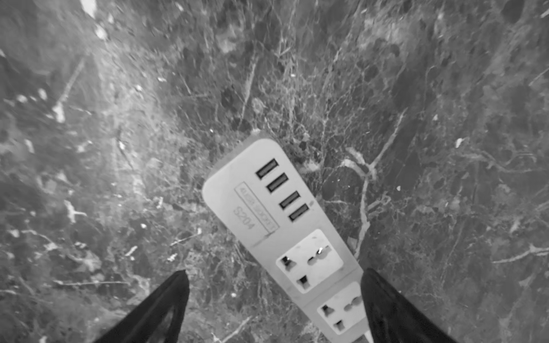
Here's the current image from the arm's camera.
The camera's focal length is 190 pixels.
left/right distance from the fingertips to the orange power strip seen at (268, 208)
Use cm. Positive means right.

-0.2

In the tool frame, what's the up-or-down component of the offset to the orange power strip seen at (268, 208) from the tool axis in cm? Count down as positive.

-2.1

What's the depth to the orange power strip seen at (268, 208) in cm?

10.8

